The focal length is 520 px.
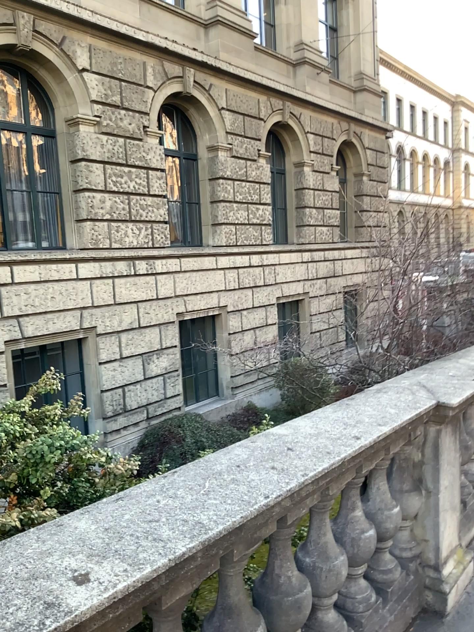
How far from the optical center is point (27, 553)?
1.04 meters

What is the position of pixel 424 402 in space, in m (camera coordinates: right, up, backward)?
(0.75, -0.37, -2.09)

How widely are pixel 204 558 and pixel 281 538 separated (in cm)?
45

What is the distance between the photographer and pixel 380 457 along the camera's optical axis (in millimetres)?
2203

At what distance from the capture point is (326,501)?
188 centimetres

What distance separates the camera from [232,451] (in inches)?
63.5

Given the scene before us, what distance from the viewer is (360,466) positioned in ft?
6.86

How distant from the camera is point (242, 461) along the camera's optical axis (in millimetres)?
1537

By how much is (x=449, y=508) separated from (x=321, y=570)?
3.24ft

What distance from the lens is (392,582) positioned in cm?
231

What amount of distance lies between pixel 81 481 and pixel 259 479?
939 mm

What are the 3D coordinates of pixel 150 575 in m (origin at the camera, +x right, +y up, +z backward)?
(-0.17, -0.52, -1.02)

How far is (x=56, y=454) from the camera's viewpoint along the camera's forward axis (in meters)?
1.94

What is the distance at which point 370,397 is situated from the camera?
7.67 ft

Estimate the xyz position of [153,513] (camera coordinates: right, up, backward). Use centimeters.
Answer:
(-19, -47, -121)
